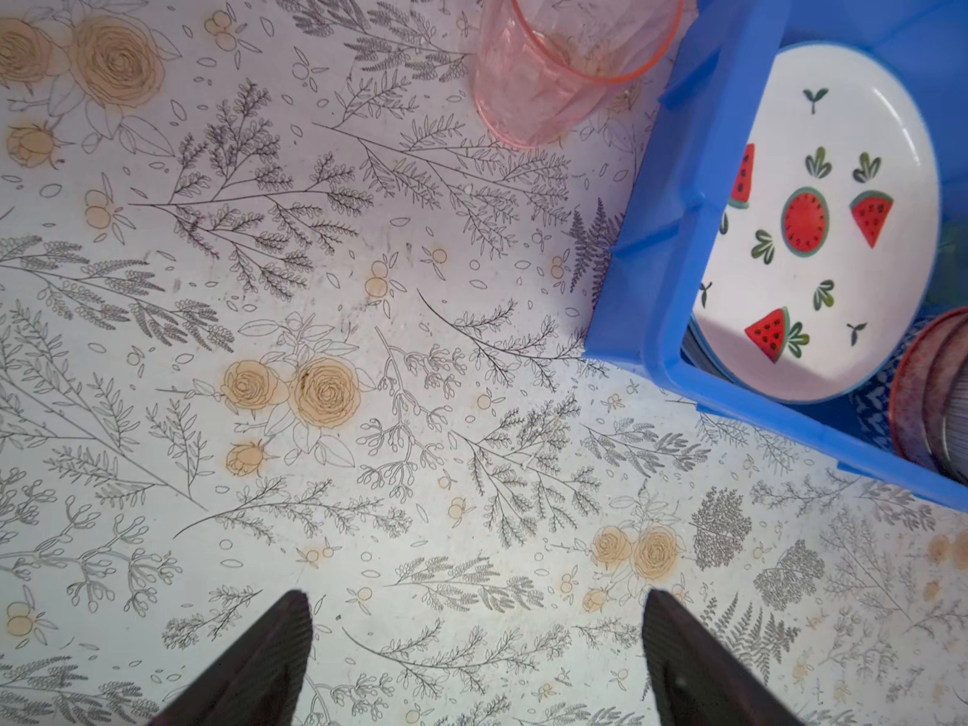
[INFO] fingertip-to-tumbler at x=563, y=68 lateral offset: right 3.7 centimetres
[INFO] the tumbler at x=563, y=68 ahead of fingertips along the gripper's axis: 14.0 centimetres
